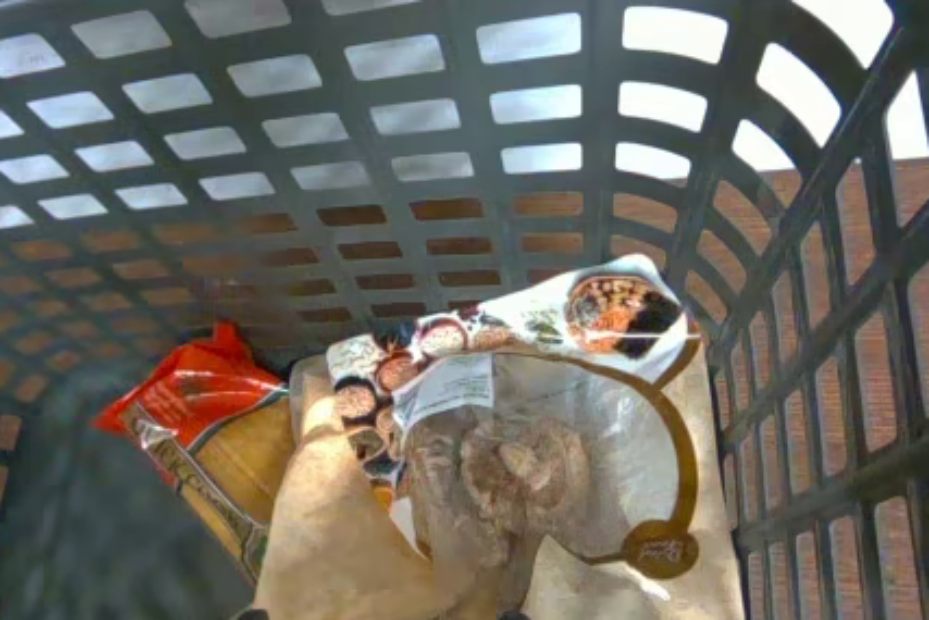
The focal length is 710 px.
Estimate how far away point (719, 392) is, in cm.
24.4
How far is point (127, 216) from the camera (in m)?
0.276
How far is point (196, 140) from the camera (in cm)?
23.2
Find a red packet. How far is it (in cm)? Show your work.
Pixel: (179, 401)
Opposite edges: (181, 492), (285, 390)
Apparent size = sqrt((285 - 181)^2 + (492 - 390)^2) = 146 px
Actual size ≈ 7.3 cm
Depth = focal length * actual size / apparent size = 710 * 7.3 / 146 = 35.5 cm
